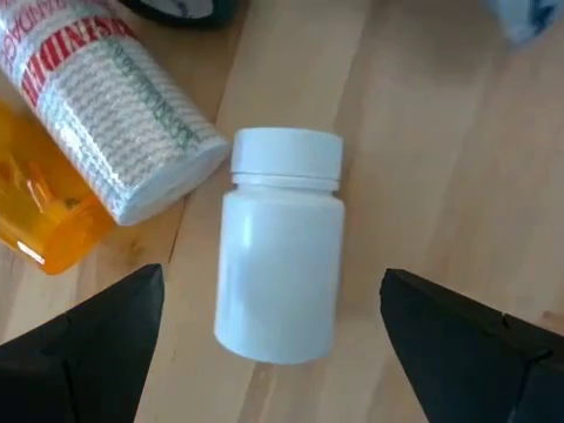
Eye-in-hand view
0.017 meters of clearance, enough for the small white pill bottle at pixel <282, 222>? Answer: No
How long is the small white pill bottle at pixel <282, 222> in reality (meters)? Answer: 0.071 meters
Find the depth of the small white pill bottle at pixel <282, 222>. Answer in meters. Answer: 0.114 meters
